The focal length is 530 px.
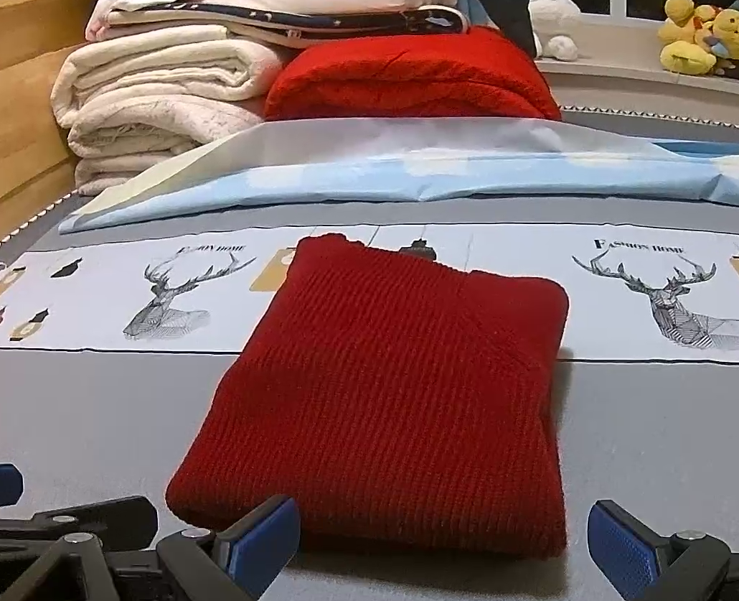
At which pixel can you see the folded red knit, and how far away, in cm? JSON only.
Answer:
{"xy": [392, 400], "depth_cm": 32.5}

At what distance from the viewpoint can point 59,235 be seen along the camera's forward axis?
3.383 ft

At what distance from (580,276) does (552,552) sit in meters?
0.409

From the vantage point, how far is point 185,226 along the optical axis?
36.24 inches

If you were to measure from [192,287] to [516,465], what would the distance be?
1.787 ft

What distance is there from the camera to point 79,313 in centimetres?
69.8

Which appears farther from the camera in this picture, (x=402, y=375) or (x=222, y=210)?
(x=222, y=210)

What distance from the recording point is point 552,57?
1.349 meters

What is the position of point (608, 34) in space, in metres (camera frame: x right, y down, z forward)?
(0.864, -1.062, 1.748)

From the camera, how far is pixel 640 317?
504 millimetres

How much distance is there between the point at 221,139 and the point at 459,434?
875mm

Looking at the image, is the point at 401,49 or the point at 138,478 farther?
the point at 401,49

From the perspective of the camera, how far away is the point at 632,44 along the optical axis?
1767 millimetres

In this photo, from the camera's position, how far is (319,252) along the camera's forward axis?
1.681 ft

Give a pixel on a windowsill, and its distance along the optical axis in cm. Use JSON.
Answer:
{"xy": [680, 80], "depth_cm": 122.0}

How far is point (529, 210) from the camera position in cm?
78.1

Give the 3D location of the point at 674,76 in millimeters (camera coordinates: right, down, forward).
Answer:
(804, -656, 1224)

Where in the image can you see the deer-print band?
(664, 299)

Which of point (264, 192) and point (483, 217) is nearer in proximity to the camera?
point (483, 217)

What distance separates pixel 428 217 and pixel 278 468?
0.562m
